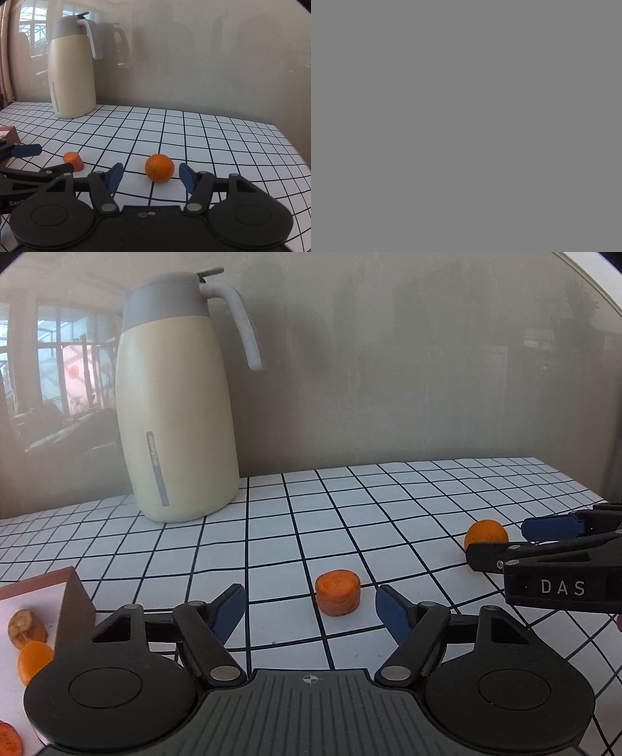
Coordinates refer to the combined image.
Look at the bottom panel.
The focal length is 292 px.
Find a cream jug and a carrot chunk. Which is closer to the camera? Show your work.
Cream jug: at (177, 408), depth: about 24.0 cm
Carrot chunk: at (337, 593), depth: about 17.3 cm
Comparison: 17.3 < 24.0
Closer: carrot chunk
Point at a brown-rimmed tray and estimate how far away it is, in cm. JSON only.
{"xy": [73, 582], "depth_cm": 15.1}
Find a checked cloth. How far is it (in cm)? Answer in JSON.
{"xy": [272, 531], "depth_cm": 27.5}
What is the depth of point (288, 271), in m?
0.29
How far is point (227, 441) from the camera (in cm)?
29.8
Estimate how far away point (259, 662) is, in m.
0.15
